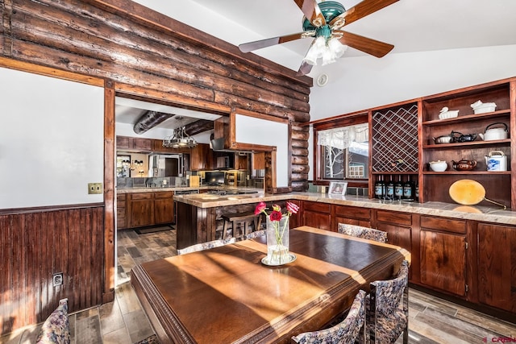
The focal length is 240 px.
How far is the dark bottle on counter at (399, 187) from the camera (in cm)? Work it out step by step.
Edges: (399, 175), (399, 199)
Physical span ≈ 35.7 cm
Span in pixels = 199 − 175 = 24 px
Distance from the camera = focal length × physical span / span in pixels = 240 × 35.7 / 24 = 357.0 cm
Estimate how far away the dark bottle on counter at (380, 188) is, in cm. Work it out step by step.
Edges: (380, 175), (380, 199)
Physical span ≈ 36.2 cm
Span in pixels = 199 − 175 = 24 px
Distance from the camera = focal length × physical span / span in pixels = 240 × 36.2 / 24 = 362.0 cm
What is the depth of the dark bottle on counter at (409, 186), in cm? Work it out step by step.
Edges: (409, 175), (408, 201)
Physical span ≈ 36.4 cm
Span in pixels = √((409 − 408)² + (201 − 175)²) = 26 px
Distance from the camera = focal length × physical span / span in pixels = 240 × 36.4 / 26 = 336.0 cm
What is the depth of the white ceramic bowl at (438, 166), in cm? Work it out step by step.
Edges: (429, 166), (448, 165)
Physical span ≈ 23.9 cm
Span in pixels = √((448 − 429)² + (166 − 165)²) = 19 px
Distance from the camera = focal length × physical span / span in pixels = 240 × 23.9 / 19 = 301.9 cm
